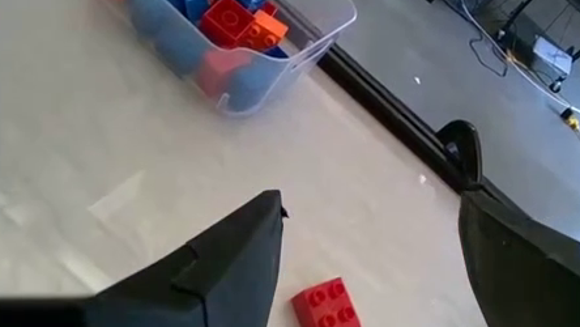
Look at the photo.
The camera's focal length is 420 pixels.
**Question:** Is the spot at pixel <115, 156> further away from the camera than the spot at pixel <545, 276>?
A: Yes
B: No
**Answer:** A

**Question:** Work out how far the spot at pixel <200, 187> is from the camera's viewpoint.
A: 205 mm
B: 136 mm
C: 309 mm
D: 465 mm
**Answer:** C

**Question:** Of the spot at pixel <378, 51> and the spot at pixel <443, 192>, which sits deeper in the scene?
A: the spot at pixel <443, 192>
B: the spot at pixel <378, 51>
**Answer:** B

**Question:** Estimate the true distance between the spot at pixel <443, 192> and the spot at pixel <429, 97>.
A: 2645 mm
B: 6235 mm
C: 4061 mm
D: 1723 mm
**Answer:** D

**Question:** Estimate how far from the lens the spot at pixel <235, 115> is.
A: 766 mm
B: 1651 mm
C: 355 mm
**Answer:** C

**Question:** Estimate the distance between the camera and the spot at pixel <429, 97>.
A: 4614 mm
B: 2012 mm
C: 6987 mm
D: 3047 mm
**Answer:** B

